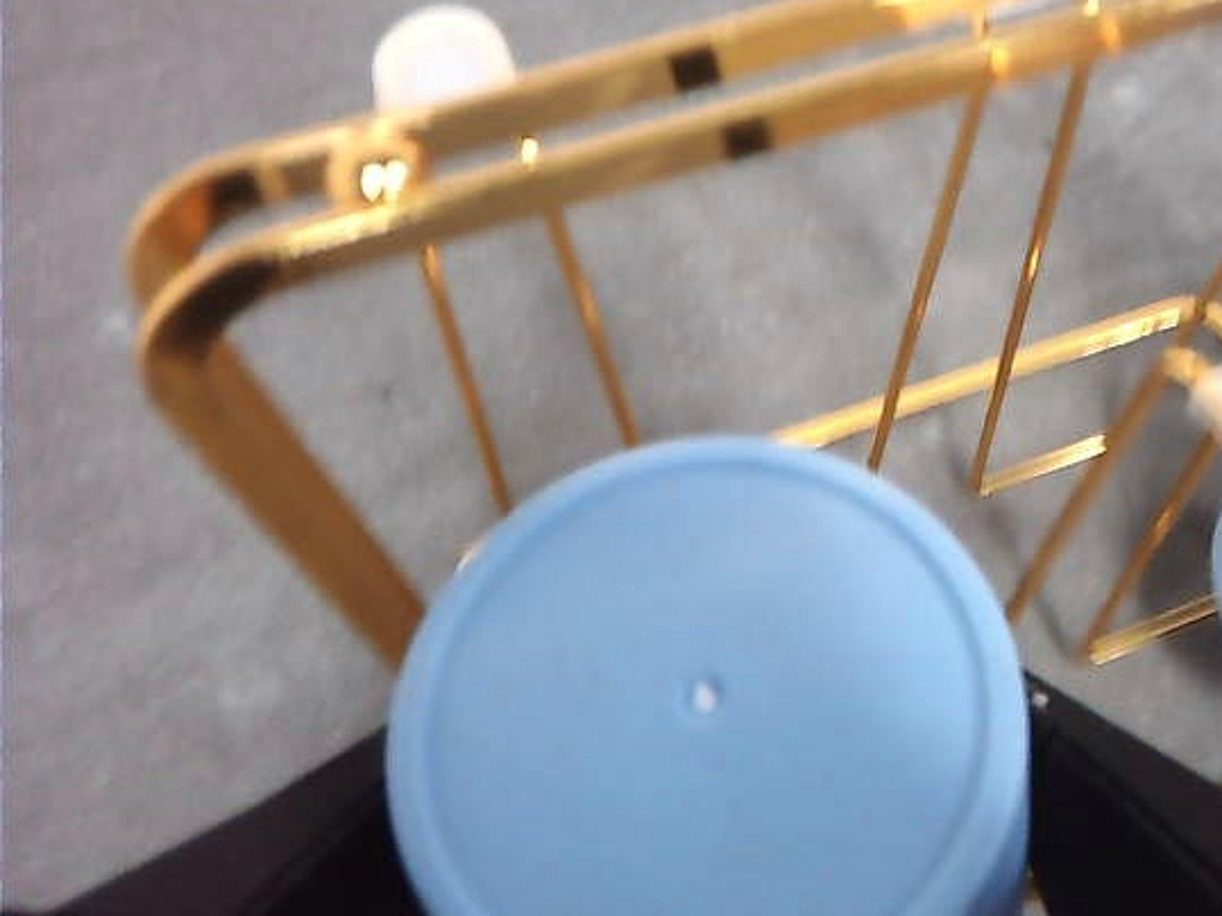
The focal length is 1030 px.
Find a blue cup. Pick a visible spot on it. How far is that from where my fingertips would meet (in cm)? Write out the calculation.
Where the fingertips would meet: pixel (741, 708), depth ≈ 13.3 cm
Blue cup: pixel (708, 735), depth ≈ 9.0 cm
Forward = object depth - fingertip depth = 9.0 - 13.3 = -4.3 cm
Right of the fingertips ≈ -0.3 cm
Down from the fingertips ≈ -0.6 cm
Distance = √(forward² + right² + down²) = √((-4.3)² + (-0.3)² + (-0.6)²) = 4.4 cm
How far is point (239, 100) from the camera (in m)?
0.378
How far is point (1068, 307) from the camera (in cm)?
31.7
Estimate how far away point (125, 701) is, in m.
0.259
